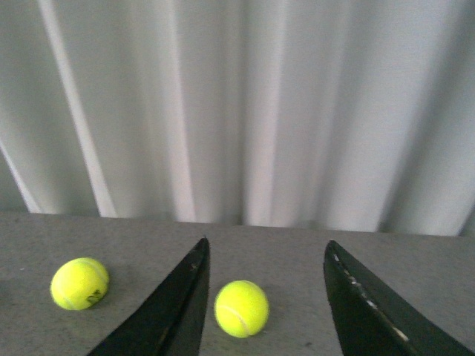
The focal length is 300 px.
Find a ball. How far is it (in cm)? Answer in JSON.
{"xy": [242, 308], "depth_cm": 35.0}
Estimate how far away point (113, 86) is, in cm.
45.2
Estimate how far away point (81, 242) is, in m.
0.53
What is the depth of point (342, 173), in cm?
51.6
